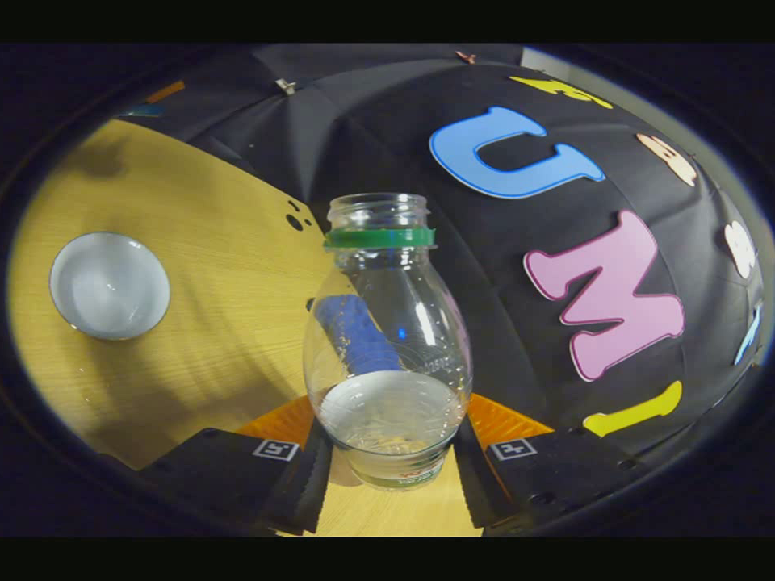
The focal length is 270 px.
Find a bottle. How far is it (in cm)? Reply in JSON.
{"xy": [388, 365], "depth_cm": 8.3}
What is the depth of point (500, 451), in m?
0.074
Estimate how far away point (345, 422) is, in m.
0.090
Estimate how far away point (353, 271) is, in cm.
8.4
